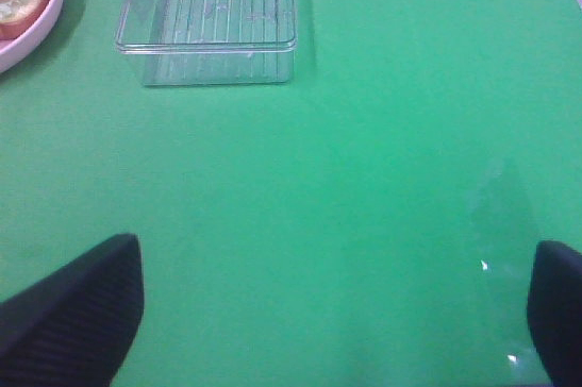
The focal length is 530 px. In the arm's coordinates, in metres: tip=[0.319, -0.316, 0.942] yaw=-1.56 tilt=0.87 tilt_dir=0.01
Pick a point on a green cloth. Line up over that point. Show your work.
Green cloth: at (322, 217)
Spot straight below the gripper: (332, 372)
Gap right in the picture ≈ -0.006 m
Gap up in the picture ≈ 0.098 m
Picture right, in the arm's axes = (cos(yaw), sin(yaw)) = (cos(-1.56), sin(-1.56)) = (0.011, -1.000)
Picture up, in the arm's axes = (-sin(yaw), cos(yaw)) = (1.000, 0.011)
Move = gap right * picture right + gap up * picture up = -0.006 * (0.011, -1.000) + 0.098 * (1.000, 0.011) = (0.098, 0.007) m
Goal = tip + move = (0.319, -0.316) + (0.098, 0.007) = (0.417, -0.309) m
Distance to move = sqrt(0.098^2 + 0.007^2) = 0.098 m
Lined up before moving (within 0.02 m)? 0.098 >= 0.02, so no
